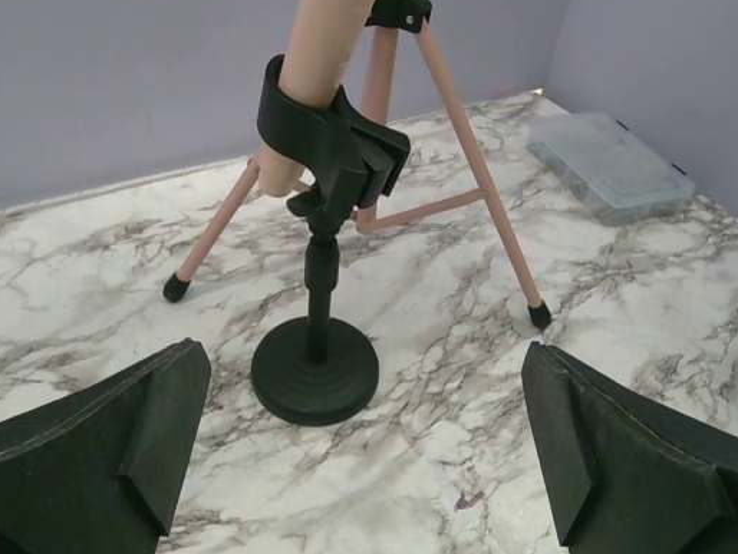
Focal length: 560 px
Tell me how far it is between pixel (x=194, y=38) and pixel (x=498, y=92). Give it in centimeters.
52.4 cm

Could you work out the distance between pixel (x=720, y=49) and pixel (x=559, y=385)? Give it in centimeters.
81.2 cm

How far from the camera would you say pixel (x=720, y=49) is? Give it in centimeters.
73.2 cm

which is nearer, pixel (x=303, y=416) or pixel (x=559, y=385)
pixel (x=559, y=385)

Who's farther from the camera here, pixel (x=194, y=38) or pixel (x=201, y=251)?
pixel (x=194, y=38)

